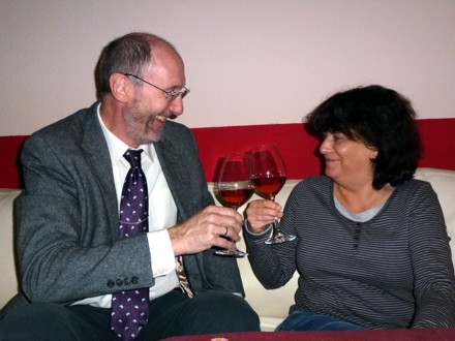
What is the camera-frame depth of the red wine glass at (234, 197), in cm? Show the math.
Opposite edges: (235, 153), (234, 257)
Physical size parallel to the image plane ≈ 22.7 cm
Apparent size = sqrt((235 - 234)^2 + (257 - 153)^2) = 104 px
Focal length ≈ 500 px
Depth = focal length * physical size / apparent size = 500 * 22.7 / 104 = 109.1 cm
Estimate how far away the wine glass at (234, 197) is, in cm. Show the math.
Opposite edges: (235, 153), (233, 257)
Physical size parallel to the image plane ≈ 22.7 cm
Apparent size = sqrt((235 - 233)^2 + (257 - 153)^2) = 104 px
Depth = focal length * physical size / apparent size = 500 * 22.7 / 104 = 109.1 cm
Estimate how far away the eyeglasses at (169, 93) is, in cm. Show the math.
Opposite edges: (125, 75), (190, 91)
Physical size parallel to the image plane ≈ 15.1 cm
Apparent size = sqrt((190 - 125)^2 + (91 - 75)^2) = 67 px
Depth = focal length * physical size / apparent size = 500 * 15.1 / 67 = 112.7 cm
